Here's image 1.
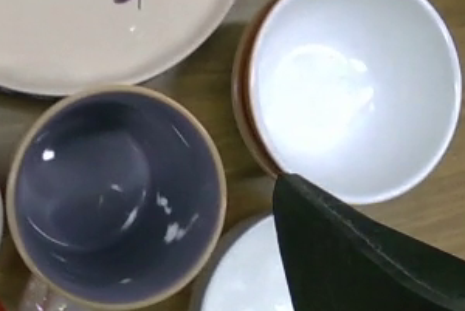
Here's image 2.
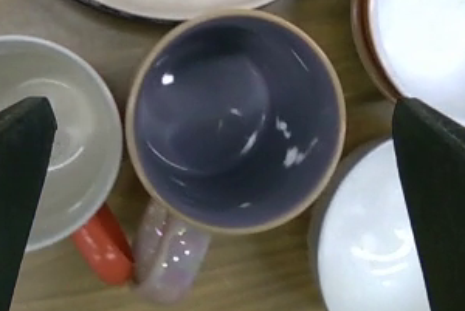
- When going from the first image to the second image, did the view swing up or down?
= down
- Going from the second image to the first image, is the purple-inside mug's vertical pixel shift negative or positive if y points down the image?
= positive
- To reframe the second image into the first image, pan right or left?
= right
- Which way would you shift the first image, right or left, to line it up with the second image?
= right
